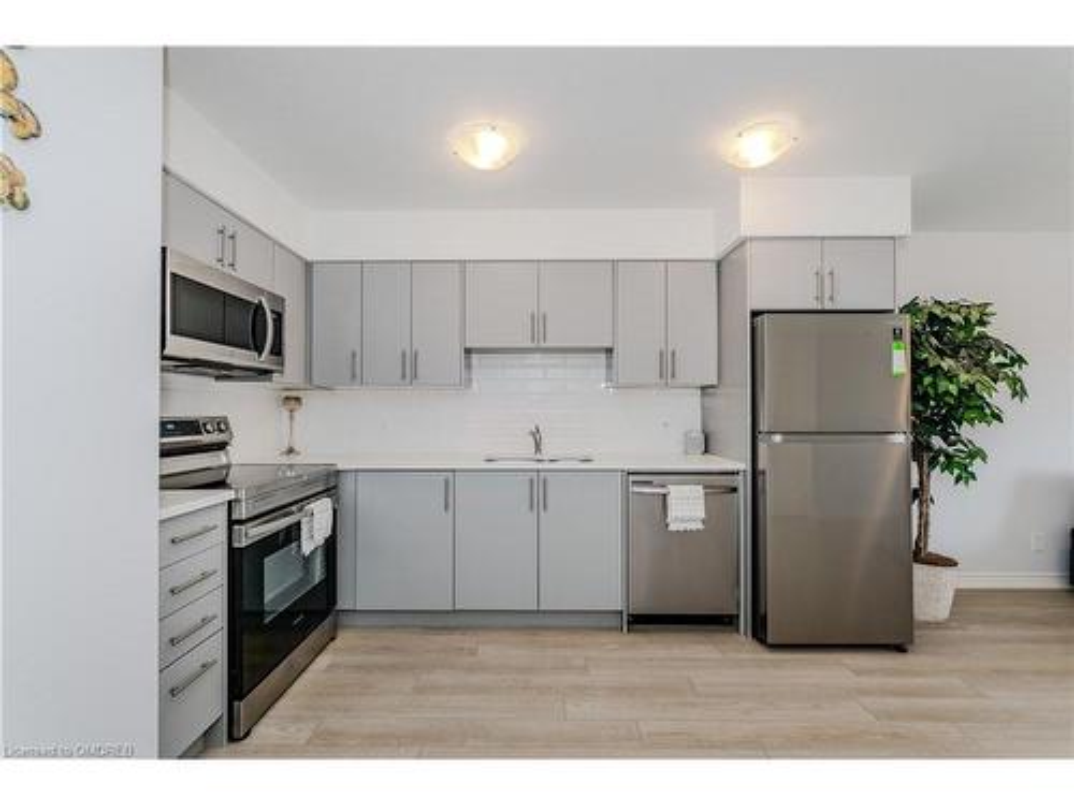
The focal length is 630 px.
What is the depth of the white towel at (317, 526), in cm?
284.2
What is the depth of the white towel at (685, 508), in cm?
325.8
